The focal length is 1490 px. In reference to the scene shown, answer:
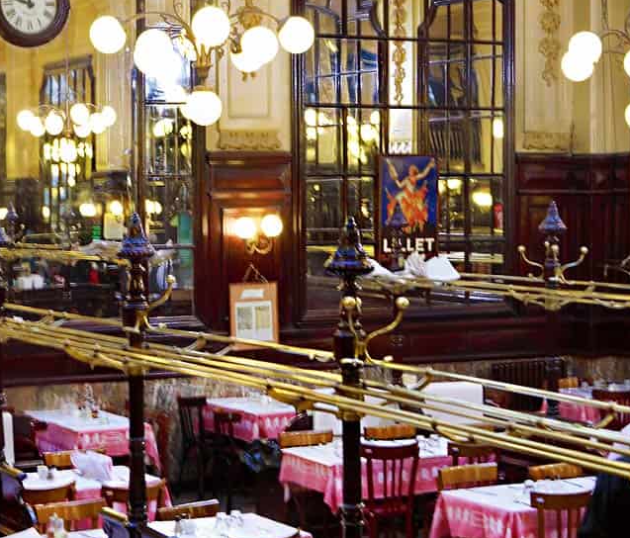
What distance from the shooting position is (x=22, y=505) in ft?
26.1

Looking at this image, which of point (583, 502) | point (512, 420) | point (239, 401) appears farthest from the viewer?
point (239, 401)

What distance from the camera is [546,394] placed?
4.21 meters

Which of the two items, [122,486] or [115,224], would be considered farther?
[115,224]

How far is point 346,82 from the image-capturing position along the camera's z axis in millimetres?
13334

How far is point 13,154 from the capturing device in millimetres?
12507

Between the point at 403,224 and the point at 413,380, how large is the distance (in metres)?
1.42

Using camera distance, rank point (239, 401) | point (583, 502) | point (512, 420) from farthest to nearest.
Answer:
point (239, 401), point (583, 502), point (512, 420)

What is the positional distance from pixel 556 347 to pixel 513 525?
19.1 ft

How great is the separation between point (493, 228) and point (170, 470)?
3.72 m

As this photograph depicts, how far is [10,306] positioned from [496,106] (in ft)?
22.3

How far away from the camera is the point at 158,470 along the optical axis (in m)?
10.9

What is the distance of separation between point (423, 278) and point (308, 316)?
4.63 m

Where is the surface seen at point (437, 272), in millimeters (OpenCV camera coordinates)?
(756, 21, 9142)

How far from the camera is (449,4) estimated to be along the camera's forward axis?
1343 centimetres

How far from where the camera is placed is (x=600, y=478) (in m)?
4.23

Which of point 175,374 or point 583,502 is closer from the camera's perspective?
point 583,502

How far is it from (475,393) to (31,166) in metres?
4.18

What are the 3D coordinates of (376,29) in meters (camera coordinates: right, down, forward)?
(0.54, -2.12, 13.09)

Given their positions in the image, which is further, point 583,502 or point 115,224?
point 115,224

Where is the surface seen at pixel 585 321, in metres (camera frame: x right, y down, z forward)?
(2.53, 0.50, 13.81)

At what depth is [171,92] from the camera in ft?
40.6

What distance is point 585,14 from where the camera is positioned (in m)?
13.7
